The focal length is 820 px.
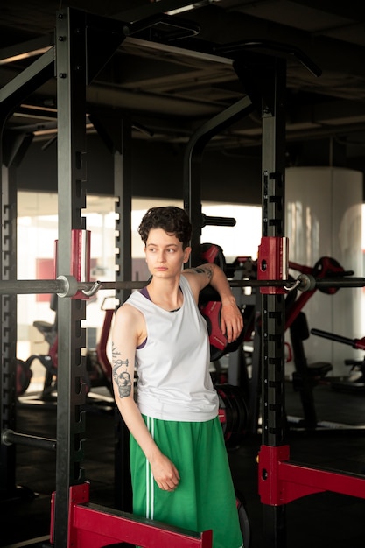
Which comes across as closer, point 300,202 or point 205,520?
point 205,520

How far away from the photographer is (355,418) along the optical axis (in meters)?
6.70

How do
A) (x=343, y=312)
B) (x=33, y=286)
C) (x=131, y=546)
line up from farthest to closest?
(x=343, y=312) → (x=131, y=546) → (x=33, y=286)

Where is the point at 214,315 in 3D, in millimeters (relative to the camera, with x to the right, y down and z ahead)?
(116, 149, 2959)

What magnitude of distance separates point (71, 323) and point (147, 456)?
500 millimetres

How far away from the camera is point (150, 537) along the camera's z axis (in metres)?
2.25

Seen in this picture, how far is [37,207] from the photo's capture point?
7949 mm

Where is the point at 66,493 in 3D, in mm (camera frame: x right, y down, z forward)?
(-350, 664, 2494)

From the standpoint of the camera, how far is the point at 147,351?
228cm

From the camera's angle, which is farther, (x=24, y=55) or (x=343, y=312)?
(x=343, y=312)

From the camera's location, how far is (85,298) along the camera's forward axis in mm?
2461

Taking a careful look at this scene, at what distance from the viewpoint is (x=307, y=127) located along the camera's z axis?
783 centimetres

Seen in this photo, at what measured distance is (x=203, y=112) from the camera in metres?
7.76

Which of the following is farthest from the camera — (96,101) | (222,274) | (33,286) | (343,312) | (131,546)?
(343,312)

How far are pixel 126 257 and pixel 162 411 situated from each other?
168cm

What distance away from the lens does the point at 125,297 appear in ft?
13.0

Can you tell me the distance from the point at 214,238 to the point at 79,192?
22.7 feet

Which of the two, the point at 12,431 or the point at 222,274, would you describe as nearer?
the point at 222,274

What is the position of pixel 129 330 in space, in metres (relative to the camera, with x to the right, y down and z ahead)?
(-0.14, 0.15, 2.23)

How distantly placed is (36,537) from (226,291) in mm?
1637

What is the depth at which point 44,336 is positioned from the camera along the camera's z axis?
292 inches

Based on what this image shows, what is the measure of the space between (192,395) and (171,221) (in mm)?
490

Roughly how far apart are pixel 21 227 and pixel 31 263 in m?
0.36
